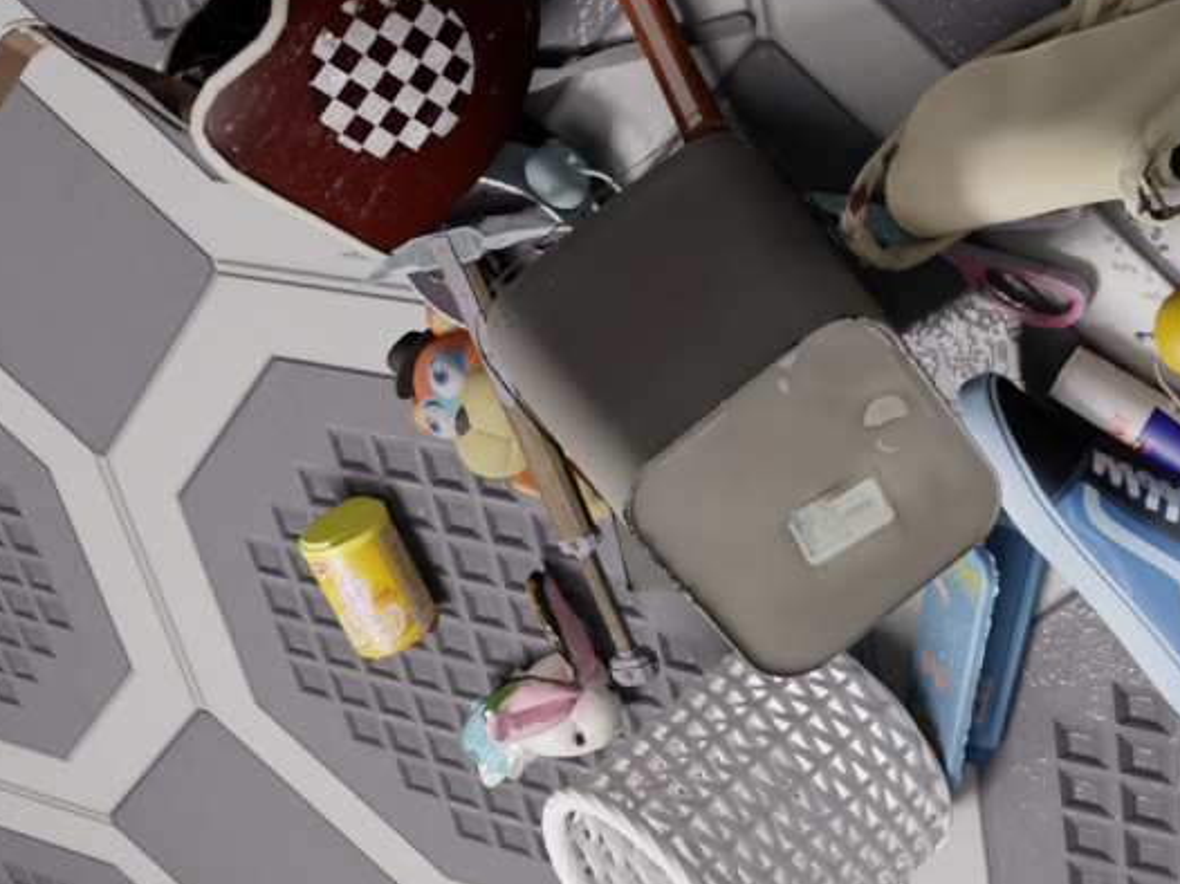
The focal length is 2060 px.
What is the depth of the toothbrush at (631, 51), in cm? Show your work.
Edge pixels: (529, 82), (763, 29)
True span across the line of sight ≈ 13.3 cm
Span in pixels = √((763 − 529)² + (82 − 29)²) = 240 px
Depth = focal length × true span / span in pixels = 2060 × 13.3 / 240 = 114.2 cm
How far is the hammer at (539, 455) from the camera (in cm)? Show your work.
Edge pixels: (394, 248), (649, 677)
True span across the line of sight ≈ 29.8 cm
Span in pixels = √((649 − 394)² + (677 − 248)²) = 499 px
Depth = focal length × true span / span in pixels = 2060 × 29.8 / 499 = 123.0 cm
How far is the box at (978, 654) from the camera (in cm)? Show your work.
Edge pixels: (1016, 531), (948, 781)
True span across the line of sight ≈ 15.8 cm
Span in pixels = √((1016 − 948)² + (781 − 531)²) = 259 px
Depth = focal length × true span / span in pixels = 2060 × 15.8 / 259 = 125.7 cm
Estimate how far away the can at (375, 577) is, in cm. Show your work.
Edge pixels: (331, 506), (404, 649)
True span across the line of sight ≈ 11.7 cm
Span in pixels = √((404 − 331)² + (649 − 506)²) = 161 px
Depth = focal length × true span / span in pixels = 2060 × 11.7 / 161 = 149.7 cm
